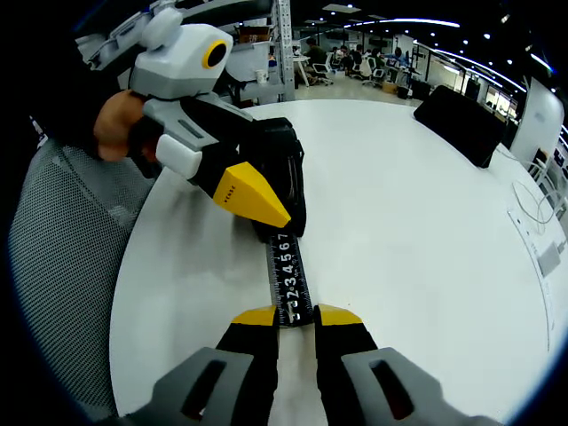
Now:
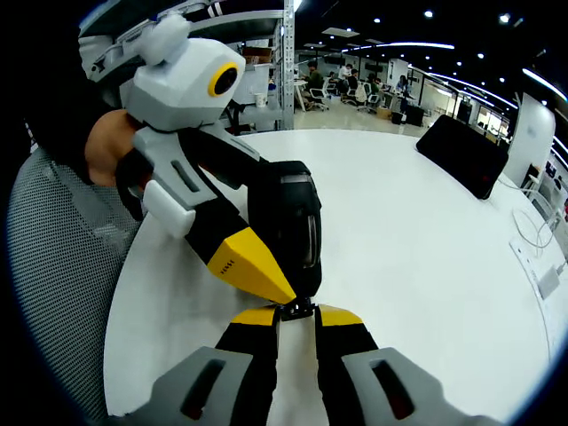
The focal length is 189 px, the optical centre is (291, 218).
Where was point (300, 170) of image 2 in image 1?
[283, 123]
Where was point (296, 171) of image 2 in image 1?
[280, 124]
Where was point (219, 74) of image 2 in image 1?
[210, 50]
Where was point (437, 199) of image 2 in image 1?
[432, 163]
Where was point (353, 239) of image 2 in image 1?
[344, 193]
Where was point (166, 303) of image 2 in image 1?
[170, 257]
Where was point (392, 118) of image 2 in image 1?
[398, 92]
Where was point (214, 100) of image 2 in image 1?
[208, 72]
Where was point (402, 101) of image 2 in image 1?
[408, 76]
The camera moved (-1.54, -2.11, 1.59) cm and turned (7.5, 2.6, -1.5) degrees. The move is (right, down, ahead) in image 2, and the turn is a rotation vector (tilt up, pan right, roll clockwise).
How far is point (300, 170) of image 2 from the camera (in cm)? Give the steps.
In image 1: (283, 123)
Lens distortion: too large to triangulate
Depth by eye: about 11.6 cm
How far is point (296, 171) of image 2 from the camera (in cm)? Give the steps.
In image 1: (280, 124)
Lens distortion: too large to triangulate
Depth by eye: about 11.5 cm
